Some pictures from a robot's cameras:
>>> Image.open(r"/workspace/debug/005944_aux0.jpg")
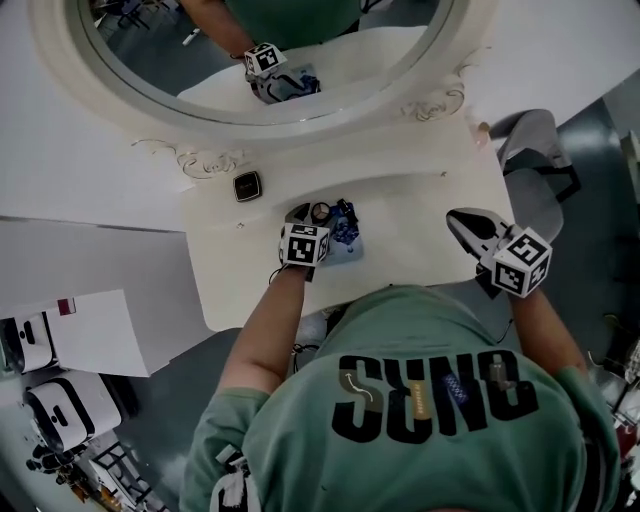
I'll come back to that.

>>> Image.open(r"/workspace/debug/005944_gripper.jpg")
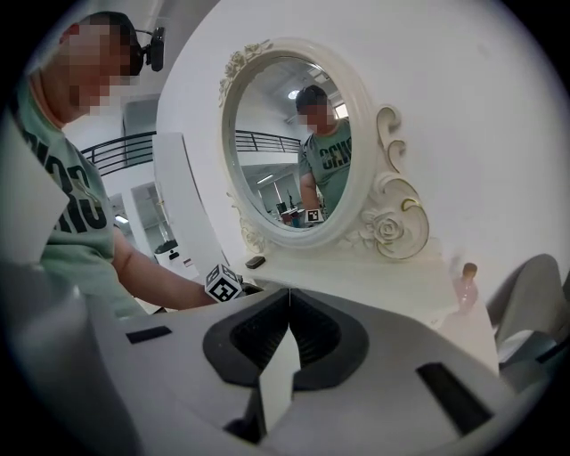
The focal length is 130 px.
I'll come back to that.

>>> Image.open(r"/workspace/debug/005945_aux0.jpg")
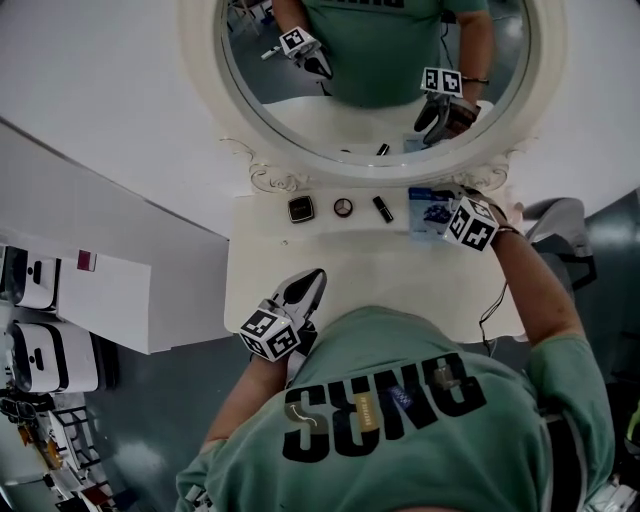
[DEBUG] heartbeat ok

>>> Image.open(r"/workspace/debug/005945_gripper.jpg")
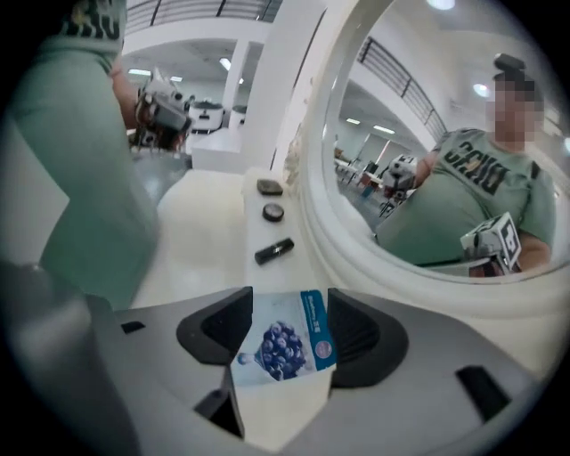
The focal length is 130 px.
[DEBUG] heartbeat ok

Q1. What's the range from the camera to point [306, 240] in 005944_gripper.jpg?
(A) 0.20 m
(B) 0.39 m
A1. (B)

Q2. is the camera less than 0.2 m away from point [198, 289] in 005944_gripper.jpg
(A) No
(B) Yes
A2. (A)

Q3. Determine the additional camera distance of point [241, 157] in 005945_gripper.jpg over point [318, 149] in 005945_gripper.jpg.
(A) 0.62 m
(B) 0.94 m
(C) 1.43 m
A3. (A)

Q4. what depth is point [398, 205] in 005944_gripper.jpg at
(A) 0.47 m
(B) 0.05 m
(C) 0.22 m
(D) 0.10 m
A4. (C)

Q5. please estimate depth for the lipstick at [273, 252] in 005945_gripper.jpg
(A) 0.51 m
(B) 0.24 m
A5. (B)

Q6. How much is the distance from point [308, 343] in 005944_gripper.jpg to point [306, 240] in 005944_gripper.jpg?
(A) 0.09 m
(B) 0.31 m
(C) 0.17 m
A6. (B)

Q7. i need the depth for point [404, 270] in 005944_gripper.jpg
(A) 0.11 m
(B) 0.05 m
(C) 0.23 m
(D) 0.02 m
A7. (C)

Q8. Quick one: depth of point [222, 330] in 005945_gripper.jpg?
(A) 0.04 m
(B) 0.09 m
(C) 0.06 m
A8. (C)

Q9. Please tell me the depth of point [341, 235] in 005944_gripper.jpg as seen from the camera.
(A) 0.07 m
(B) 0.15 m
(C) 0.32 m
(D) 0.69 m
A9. (C)

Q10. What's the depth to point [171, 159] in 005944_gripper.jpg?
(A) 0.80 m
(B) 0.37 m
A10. (A)

